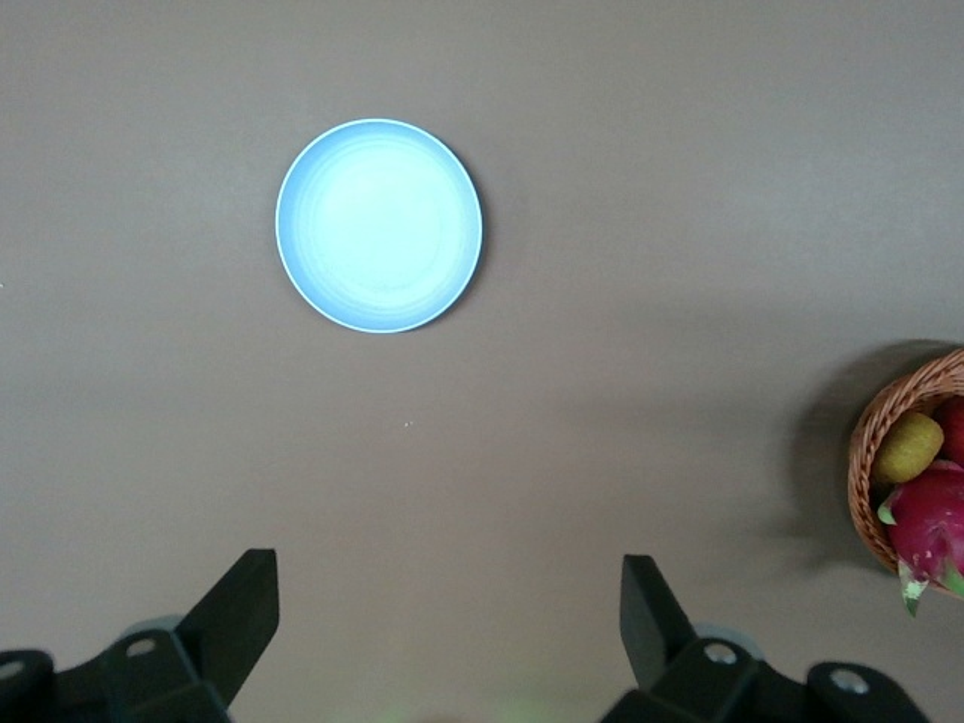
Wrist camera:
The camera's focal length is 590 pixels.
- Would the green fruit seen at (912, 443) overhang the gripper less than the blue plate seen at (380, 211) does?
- yes
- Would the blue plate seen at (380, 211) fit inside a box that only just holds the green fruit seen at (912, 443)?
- no
